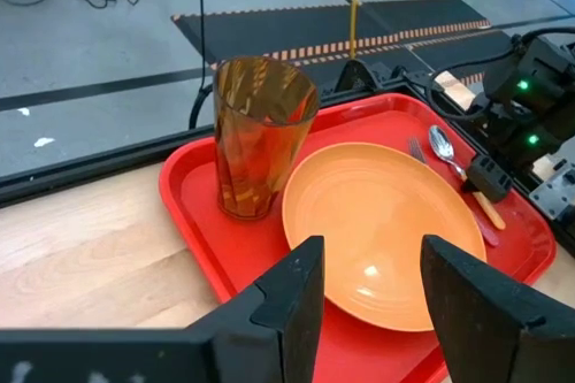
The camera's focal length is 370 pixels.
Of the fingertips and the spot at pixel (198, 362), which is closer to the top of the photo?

The fingertips.

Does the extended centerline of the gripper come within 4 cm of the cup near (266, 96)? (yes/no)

No.

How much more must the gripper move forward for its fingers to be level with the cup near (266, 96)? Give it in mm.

264 mm.

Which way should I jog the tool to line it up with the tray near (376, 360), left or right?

Right.

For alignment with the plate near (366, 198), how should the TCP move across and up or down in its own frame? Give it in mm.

22 mm right, then 114 mm down.

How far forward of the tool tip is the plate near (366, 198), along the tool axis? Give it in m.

0.347 m.

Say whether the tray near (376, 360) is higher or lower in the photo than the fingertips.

Lower.

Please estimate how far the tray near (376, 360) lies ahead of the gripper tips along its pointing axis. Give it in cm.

18.2 cm.

